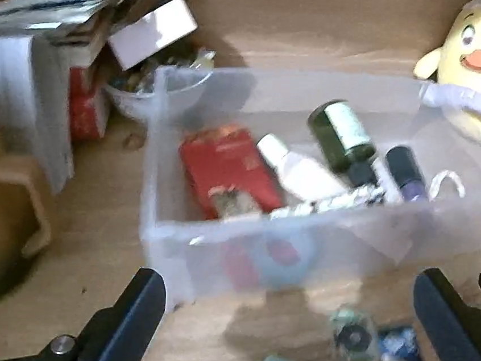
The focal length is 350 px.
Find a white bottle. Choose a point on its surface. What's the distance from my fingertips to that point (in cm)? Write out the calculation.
Where the fingertips would meet: pixel (289, 269), depth ≈ 13.1 cm
White bottle: pixel (301, 174), depth ≈ 27.5 cm
Forward = object depth - fingertip depth = 27.5 - 13.1 = 14.4 cm
Right of the fingertips ≈ 0.9 cm
Down from the fingertips ≈ -3.8 cm
Straight-line distance = √(forward² + right² + down²) = √(14.4² + 0.9² + (-3.8)²) = 14.9 cm
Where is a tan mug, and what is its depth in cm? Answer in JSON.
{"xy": [0, 202], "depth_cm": 14.4}
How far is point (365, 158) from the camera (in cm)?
27.8
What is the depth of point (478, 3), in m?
0.338
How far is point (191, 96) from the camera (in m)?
0.269
